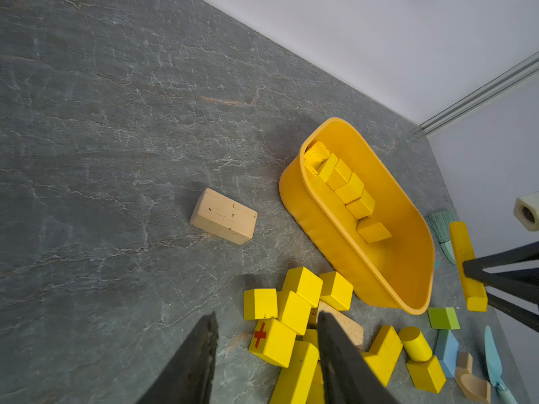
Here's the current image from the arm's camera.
1. If this photo were mirrored left-to-right, would the yellow cylinder at x=417, y=348 appear on the left or right of the red cross?
left
2. Of the red cross and the yellow cylinder at x=417, y=348, how many sit further left in the photo than the yellow cylinder at x=417, y=348: one or none?
one
3. In image pixels, stepping by dx = x of the plain tan wooden block at x=220, y=215 minus x of the yellow rounded block at x=337, y=292 moves you which way, left or right?
left
